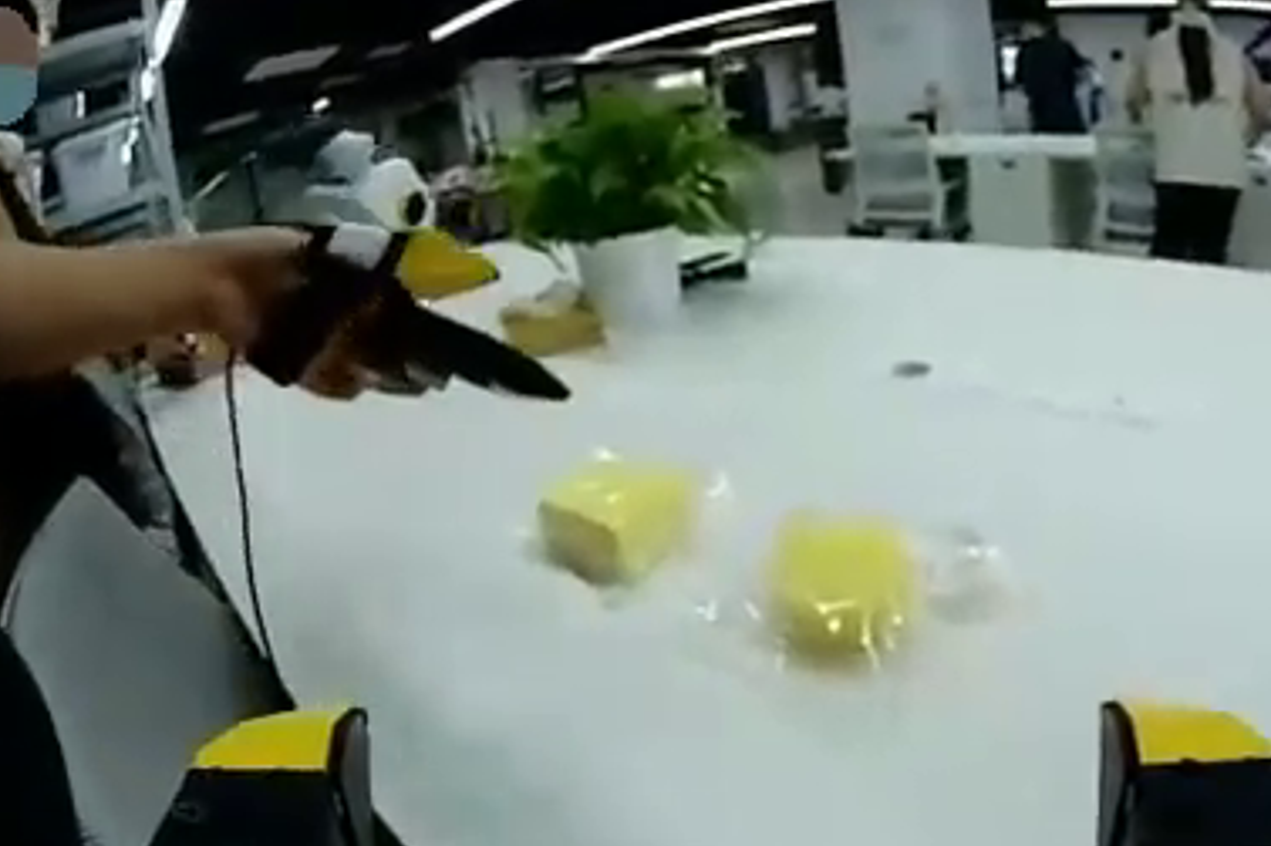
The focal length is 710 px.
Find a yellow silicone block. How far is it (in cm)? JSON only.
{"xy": [615, 517], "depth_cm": 43.9}
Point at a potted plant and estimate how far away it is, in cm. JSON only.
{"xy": [632, 176], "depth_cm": 87.7}
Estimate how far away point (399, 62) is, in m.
4.732
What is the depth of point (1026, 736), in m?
0.281
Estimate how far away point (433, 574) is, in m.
0.475
